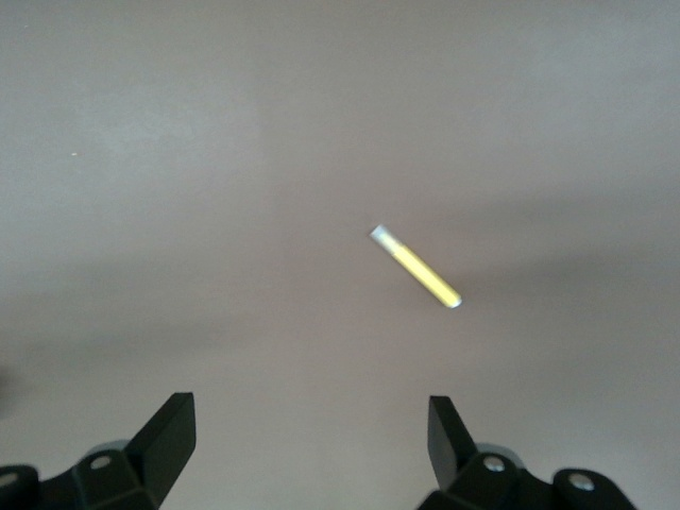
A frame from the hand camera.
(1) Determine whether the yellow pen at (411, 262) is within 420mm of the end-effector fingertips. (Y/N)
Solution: Y
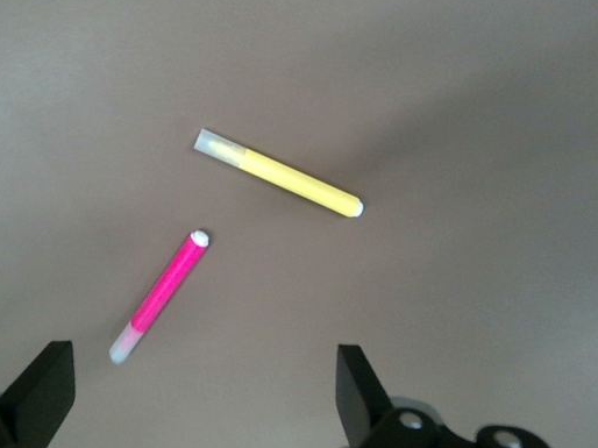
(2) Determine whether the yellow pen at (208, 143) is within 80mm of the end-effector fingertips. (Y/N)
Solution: N
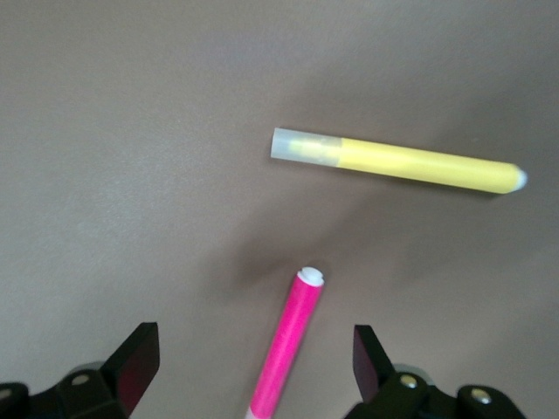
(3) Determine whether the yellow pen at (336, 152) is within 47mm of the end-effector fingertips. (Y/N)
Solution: N
